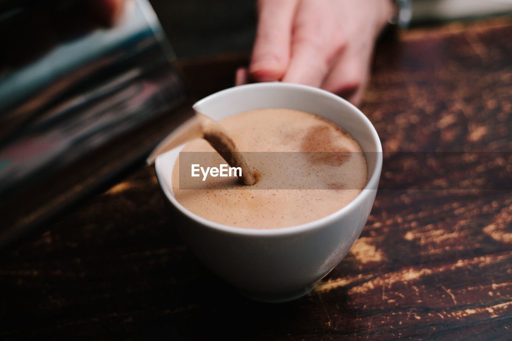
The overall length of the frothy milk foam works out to 9.7 cm.
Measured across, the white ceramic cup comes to 10.2 cm.
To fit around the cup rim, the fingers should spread 9.3 cm.
